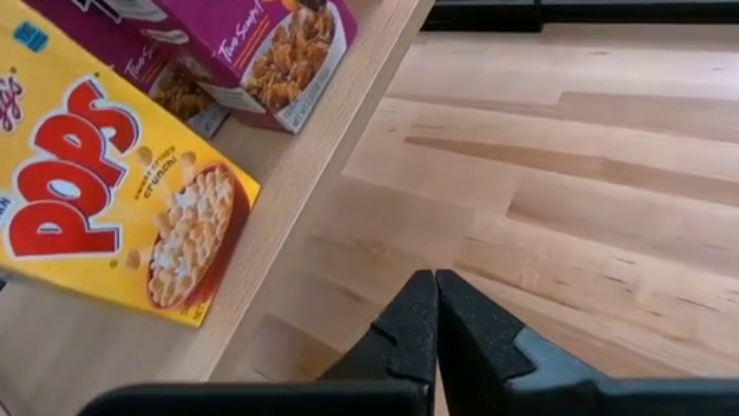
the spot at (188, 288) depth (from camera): 0.193 m
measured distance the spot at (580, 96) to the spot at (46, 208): 0.335 m
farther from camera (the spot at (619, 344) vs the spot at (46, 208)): the spot at (619, 344)
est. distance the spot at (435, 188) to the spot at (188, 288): 0.216 m
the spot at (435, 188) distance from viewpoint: 0.359 m
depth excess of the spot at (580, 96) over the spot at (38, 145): 0.189 m
